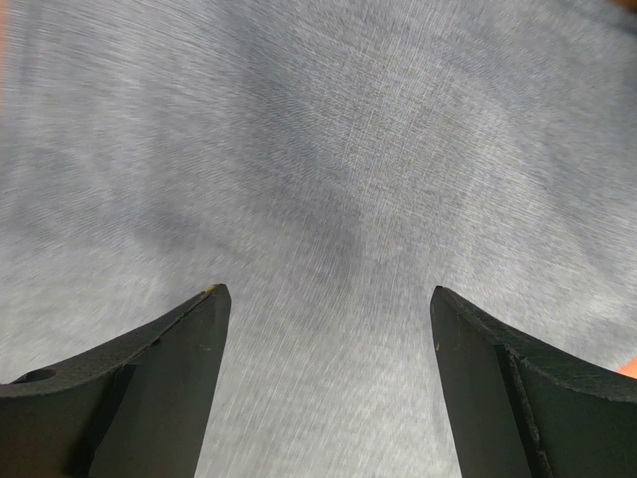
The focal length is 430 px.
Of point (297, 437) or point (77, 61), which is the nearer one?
point (77, 61)

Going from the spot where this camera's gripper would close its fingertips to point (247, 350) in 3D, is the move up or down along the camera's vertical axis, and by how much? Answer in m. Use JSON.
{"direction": "down", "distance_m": 0.031}

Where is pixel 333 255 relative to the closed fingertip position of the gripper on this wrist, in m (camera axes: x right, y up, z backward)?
(0.003, 0.013, -0.051)

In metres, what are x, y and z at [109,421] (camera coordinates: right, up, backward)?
(-0.034, -0.030, -0.071)

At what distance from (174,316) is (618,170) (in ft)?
0.773

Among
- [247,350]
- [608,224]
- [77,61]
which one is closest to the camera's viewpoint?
[77,61]

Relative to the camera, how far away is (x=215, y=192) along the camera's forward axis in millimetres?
181

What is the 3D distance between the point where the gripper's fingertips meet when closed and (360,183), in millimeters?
66

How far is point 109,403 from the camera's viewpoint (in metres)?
0.070

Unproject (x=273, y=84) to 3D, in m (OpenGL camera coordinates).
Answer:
(-0.018, 0.063, -0.177)

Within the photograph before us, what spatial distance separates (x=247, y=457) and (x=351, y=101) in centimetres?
17.7

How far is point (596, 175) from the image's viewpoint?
0.731ft

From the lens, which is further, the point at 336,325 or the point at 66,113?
the point at 336,325

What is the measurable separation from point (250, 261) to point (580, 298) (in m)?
0.188

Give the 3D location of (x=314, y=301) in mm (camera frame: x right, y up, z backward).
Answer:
(-2, -29, -203)

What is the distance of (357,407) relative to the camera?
22.2cm

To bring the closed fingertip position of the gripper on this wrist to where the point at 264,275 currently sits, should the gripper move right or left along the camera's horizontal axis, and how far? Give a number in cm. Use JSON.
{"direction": "left", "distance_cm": 2.8}

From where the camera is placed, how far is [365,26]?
17.9cm

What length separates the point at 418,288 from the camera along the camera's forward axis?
0.702 ft

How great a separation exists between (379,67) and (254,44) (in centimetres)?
5.3

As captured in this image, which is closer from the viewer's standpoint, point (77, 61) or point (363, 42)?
point (77, 61)

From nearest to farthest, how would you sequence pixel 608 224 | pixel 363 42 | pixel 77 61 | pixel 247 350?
pixel 77 61 → pixel 363 42 → pixel 247 350 → pixel 608 224

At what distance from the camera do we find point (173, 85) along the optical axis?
16.9cm

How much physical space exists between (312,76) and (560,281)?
0.173 metres

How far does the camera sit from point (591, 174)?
22.2cm

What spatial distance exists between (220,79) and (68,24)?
0.055 meters

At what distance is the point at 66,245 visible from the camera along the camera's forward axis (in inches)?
6.80
